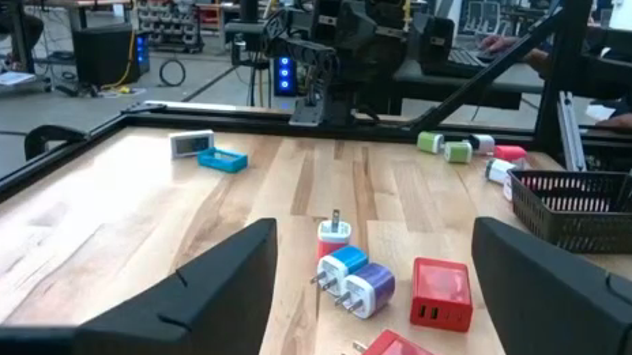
- depth at the red cubes @ <439, 291>: 13.2 inches
- pixel <271, 201> vs pixel <229, 271> nearer camera: pixel <229, 271>
- depth of pixel <145, 178>: 21.8 inches
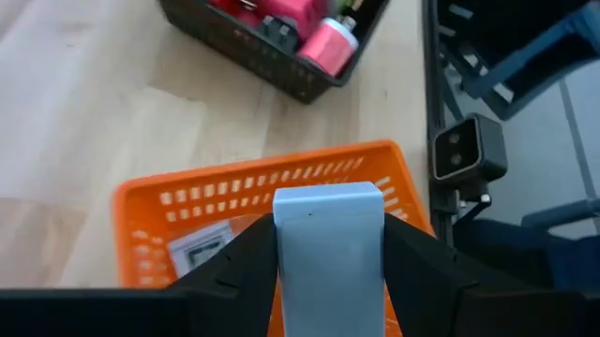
- depth at the pale blue box @ <328, 245>: 3.7 inches
- pixel <238, 38> vs the orange tray @ <142, 200> nearer camera: the orange tray @ <142, 200>
- depth of pixel <509, 208>: 50.3 inches
